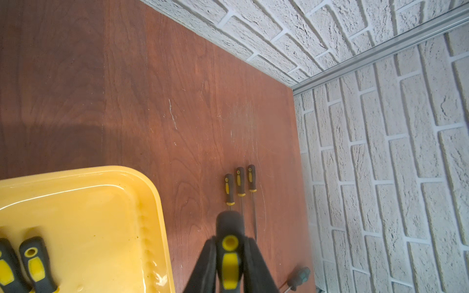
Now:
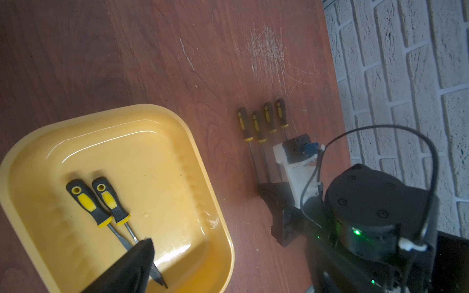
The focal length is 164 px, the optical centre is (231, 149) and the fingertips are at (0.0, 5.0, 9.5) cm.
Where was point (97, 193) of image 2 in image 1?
[22, 260]
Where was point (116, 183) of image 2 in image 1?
[53, 244]
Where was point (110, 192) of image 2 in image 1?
[42, 258]
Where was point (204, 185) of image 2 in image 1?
[161, 254]
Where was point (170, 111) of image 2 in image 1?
[139, 172]
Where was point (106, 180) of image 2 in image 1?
[41, 241]
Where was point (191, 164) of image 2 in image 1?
[152, 227]
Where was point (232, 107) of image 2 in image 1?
[206, 167]
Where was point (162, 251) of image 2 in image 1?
out of view
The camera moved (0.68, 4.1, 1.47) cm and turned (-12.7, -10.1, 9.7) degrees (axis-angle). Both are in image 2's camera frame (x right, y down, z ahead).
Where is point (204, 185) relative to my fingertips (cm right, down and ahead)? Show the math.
Match in image 1: (161, 254)
Lens distortion: small, but non-square pixels can throw off triangulation
Depth ≈ 22.2 cm
Right of the camera ≈ -3.6 cm
Down from the camera ≈ 4.5 cm
Offset = (right, down, depth) − fingertips = (-3.6, 4.5, 22.2) − (0.0, 5.0, 9.5) = (-3.6, -0.5, 12.7) cm
If I closed now, would that point be between the fingertips? no
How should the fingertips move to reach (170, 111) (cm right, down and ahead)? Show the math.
Match in image 1: (139, 172)
Lens distortion: small, but non-square pixels can throw off triangulation
Depth ≈ 19.7 cm
Right of the camera ≈ -7.3 cm
Down from the camera ≈ -4.3 cm
Offset = (right, down, depth) − fingertips = (-7.3, -4.3, 19.7) − (0.0, 5.0, 9.5) = (-7.3, -9.3, 10.2) cm
If I closed now, would that point be between the fingertips? no
